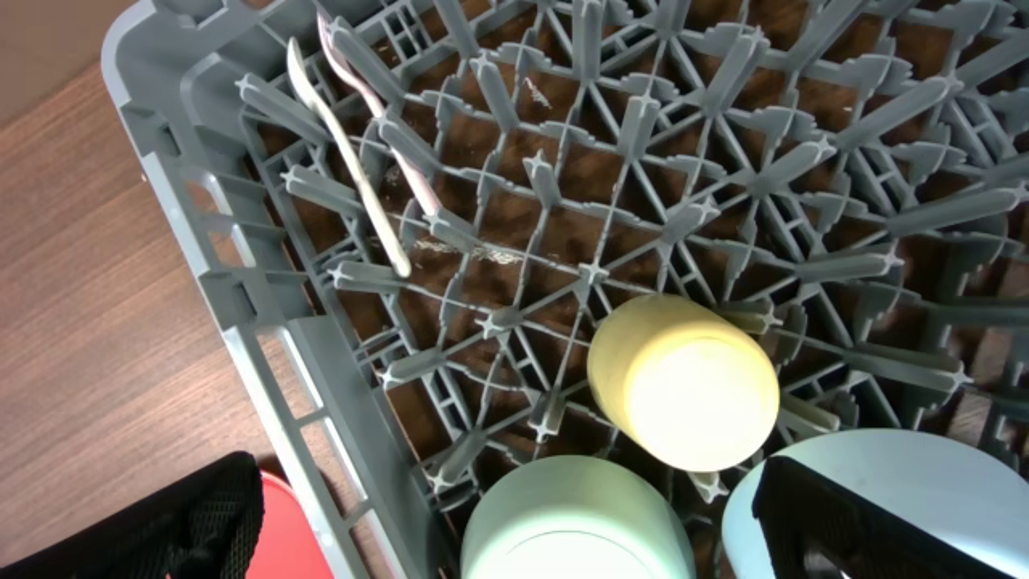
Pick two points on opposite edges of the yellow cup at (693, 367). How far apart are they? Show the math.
Real span ≈ 5.8 cm
Edges: (636, 444), (728, 322)
Apparent span = √((728 - 636)² + (444 - 322)²) = 153 px
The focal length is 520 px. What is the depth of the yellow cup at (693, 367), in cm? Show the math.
Depth = focal length · real span / apparent span = 520 · 5.8 / 153 = 19.7 cm
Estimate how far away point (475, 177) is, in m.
0.312
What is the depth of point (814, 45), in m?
0.269
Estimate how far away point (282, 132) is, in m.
0.342
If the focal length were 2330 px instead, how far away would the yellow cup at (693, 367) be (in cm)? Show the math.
Depth = focal length · real span / apparent span = 2330 · 5.8 / 153 = 88.3 cm
